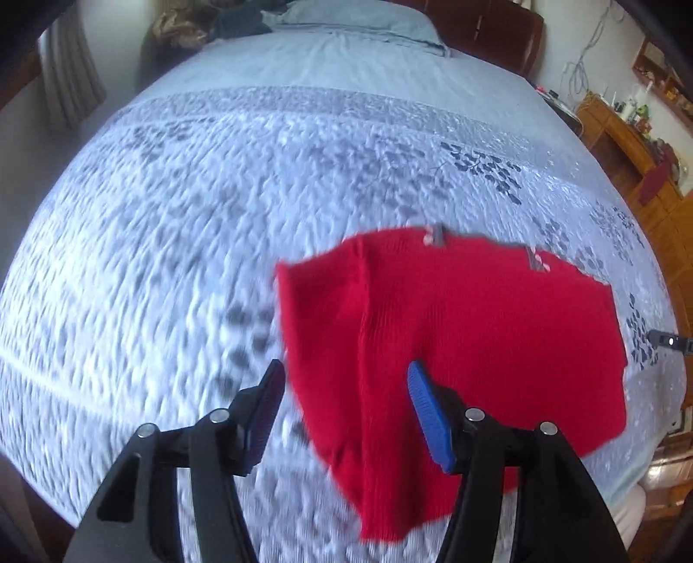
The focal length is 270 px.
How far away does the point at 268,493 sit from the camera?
14.9cm

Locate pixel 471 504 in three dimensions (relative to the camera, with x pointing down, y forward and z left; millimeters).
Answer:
(48, 42, -29)

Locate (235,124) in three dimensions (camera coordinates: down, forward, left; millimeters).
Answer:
(-284, 349, 184)

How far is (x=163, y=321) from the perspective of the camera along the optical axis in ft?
0.640

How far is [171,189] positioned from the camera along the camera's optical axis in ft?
0.889

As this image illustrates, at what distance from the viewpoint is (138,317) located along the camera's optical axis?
190mm

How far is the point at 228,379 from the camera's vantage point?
18.7 cm

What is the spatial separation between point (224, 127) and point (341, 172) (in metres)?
0.224

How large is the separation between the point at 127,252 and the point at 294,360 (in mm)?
226

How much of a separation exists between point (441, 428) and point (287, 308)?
0.158 m

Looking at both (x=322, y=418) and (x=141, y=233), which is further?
(x=141, y=233)

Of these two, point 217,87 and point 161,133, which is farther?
point 217,87

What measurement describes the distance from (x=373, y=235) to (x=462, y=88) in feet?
2.520

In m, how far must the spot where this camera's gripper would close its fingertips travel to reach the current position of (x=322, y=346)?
0.074

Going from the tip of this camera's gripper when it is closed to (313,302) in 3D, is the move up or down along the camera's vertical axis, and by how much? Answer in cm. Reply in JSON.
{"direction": "up", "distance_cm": 2.9}

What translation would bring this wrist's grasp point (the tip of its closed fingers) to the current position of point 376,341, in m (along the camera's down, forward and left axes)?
(0.001, 0.072, -0.024)

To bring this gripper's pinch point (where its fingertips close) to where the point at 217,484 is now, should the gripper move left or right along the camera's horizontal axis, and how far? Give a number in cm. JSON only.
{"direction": "left", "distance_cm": 3.1}

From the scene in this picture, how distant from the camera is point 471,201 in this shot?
355 millimetres

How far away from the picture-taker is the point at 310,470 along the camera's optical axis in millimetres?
166

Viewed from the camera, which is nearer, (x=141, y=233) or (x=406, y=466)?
(x=406, y=466)

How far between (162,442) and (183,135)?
18.22 inches

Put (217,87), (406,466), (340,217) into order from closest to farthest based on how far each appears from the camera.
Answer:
(406,466)
(340,217)
(217,87)

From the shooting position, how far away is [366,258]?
243 millimetres

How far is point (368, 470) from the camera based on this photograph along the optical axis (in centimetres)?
15.7

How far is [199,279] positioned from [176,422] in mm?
130

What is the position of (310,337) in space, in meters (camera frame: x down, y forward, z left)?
(0.033, 0.205, 0.027)

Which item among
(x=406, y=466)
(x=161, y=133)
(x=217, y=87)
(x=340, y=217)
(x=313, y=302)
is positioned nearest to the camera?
(x=406, y=466)
